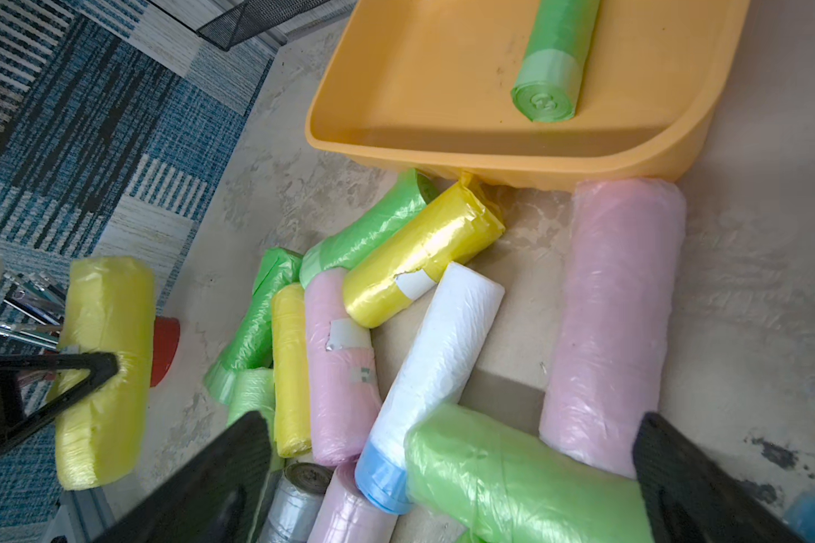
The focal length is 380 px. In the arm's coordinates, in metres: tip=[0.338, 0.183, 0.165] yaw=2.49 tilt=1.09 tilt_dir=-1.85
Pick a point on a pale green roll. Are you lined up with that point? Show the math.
Pale green roll: pixel (525, 479)
Where the gripper would land if lowered vertically: (587, 445)
Error right in the image ≈ -0.030 m
Error up in the image ≈ -0.013 m
Image right, in the arm's axes = (cos(yaw), sin(yaw)) = (cos(2.49), sin(2.49)) = (-0.795, 0.606)
Image up, in the arm's axes = (-sin(yaw), cos(yaw)) = (-0.606, -0.795)
Move = error right * image right + error up * image up = -0.030 * (-0.795, 0.606) + (-0.013) * (-0.606, -0.795) = (0.032, -0.008) m
Goal = tip + move = (0.338, 0.183) + (0.032, -0.008) = (0.370, 0.175) m
Length of the move = sqrt(0.032^2 + (-0.008)^2) = 0.033 m
Lined up (within 0.02 m)? 0.033 >= 0.02, so no
